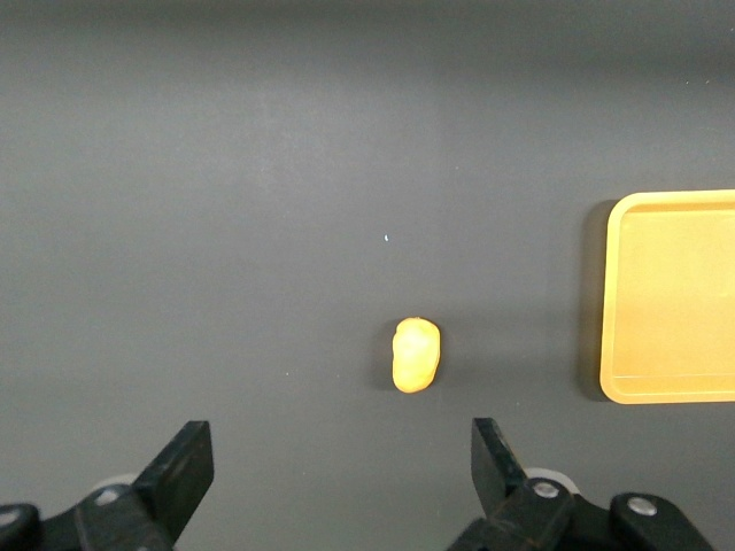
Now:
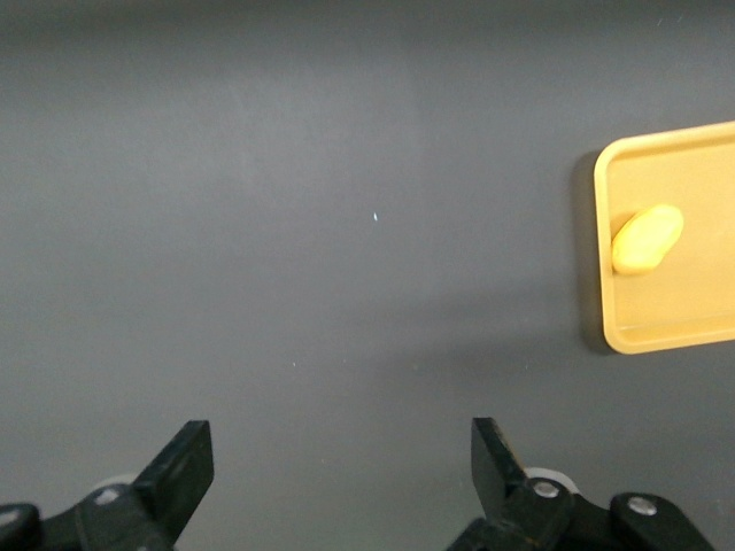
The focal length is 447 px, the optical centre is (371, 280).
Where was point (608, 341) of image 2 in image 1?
[602, 388]
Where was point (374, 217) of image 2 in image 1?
[385, 238]
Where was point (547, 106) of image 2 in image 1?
[568, 150]
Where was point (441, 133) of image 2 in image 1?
[461, 164]
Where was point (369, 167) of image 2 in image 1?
[386, 188]
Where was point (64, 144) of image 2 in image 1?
[87, 128]
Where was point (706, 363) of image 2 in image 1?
[696, 421]
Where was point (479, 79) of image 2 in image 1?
[505, 116]
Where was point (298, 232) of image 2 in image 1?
[308, 243]
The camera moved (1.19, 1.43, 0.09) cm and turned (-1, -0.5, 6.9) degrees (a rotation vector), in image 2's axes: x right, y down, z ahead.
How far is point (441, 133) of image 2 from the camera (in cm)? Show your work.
Same point in image 1: (461, 164)
Lens distortion: small
Without the rotation = (461, 164) rotated by (1, 0.5, -6.9) degrees = (450, 145)
Disparity in y = 145 - 133 = 12 px
Pixels from centre = 145 - 280 = -135 px
Depth = (focal length · move down - pixels from centre · move ahead) / disparity = (447 · 1.43 - (-135) · 0.09) / 12 = (639.21 - (-12.15)) / 12 = 651.36 / 12 = 54.3 cm
